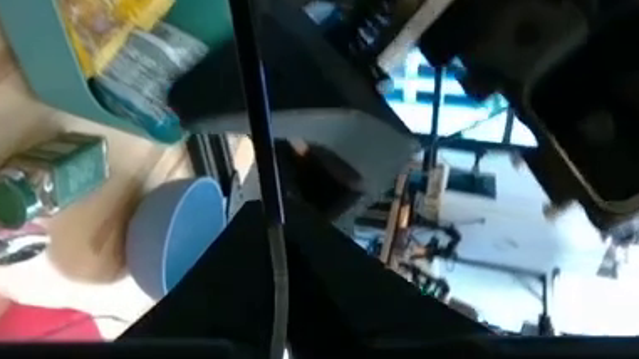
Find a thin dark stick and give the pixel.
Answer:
(259, 91)

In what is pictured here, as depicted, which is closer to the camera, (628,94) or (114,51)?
(628,94)

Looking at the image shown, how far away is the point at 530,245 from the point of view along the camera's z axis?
410.4cm

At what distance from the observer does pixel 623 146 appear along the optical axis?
15.4cm

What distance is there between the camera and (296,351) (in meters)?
0.09

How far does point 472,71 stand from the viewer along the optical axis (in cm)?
16.0

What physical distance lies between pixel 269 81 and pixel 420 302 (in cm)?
7.2

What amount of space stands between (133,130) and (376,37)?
0.28 meters

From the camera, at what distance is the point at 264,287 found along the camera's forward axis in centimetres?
7.2

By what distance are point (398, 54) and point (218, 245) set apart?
0.10 meters

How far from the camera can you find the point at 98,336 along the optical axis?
17.09 inches

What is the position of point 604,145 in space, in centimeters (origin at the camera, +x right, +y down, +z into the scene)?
(7.4, -1.0, 15.7)

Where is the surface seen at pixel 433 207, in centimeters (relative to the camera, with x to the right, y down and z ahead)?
(79.1, 18.8, 411.9)

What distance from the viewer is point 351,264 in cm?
8.2

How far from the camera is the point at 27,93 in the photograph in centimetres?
40.2

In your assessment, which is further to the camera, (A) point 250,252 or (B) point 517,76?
(B) point 517,76

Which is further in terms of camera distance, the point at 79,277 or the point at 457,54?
the point at 79,277

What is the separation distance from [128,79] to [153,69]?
0.071 feet

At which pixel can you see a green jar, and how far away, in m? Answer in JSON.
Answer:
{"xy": [46, 175], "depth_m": 0.385}
